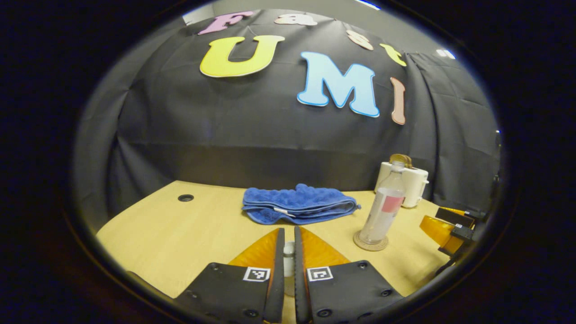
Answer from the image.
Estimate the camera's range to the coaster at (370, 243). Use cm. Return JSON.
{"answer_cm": 24.1}
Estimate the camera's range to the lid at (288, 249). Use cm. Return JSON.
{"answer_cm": 9.4}
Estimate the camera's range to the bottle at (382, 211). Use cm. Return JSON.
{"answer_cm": 22.3}
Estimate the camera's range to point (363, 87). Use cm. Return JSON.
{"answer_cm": 49.9}
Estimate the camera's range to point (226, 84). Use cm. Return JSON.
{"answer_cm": 43.9}
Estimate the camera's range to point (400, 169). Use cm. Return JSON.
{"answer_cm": 21.0}
